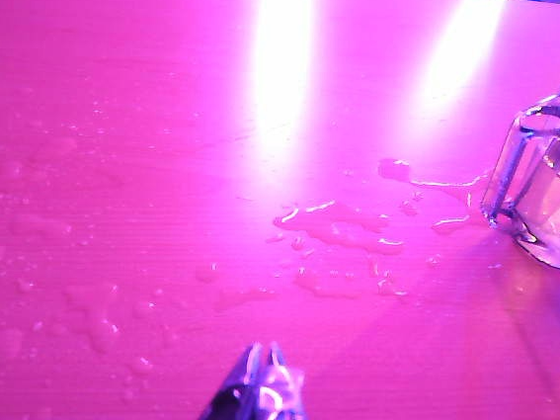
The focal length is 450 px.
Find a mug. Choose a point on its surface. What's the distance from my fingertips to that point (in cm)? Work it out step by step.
Where the fingertips would meet: at (262, 363), depth ≈ 9.5 cm
Mug: at (549, 195), depth ≈ 27.3 cm
Ahead = object depth − fingertip depth = 27.3 − 9.5 = 17.8 cm
Right of the fingertips ≈ 15.6 cm
Down from the fingertips ≈ -3.1 cm
Straight-line distance = √(ahead² + right² + down²) = √(17.8² + 15.6² + (-3.1)²) = 23.9 cm
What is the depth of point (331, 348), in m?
0.23
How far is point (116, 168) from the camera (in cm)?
32.5
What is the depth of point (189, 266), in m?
0.26
